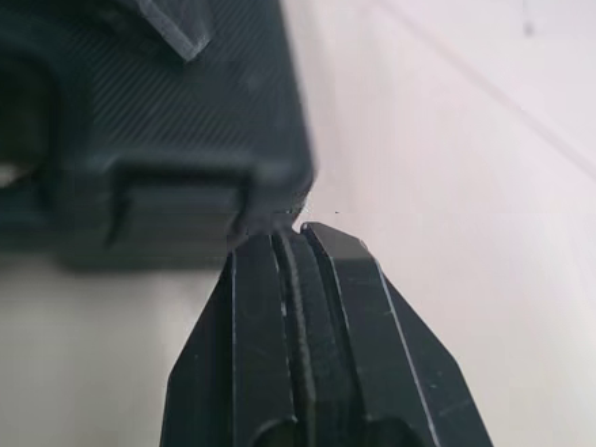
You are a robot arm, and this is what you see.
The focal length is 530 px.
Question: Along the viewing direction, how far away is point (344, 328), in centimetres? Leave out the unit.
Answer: 6.5

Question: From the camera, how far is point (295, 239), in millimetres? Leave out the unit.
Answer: 79

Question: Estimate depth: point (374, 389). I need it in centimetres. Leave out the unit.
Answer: 5.9

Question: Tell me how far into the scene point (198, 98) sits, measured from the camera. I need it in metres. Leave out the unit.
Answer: 0.117

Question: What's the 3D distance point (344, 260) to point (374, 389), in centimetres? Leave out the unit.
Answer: 2.0

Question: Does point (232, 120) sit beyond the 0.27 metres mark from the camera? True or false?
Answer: false

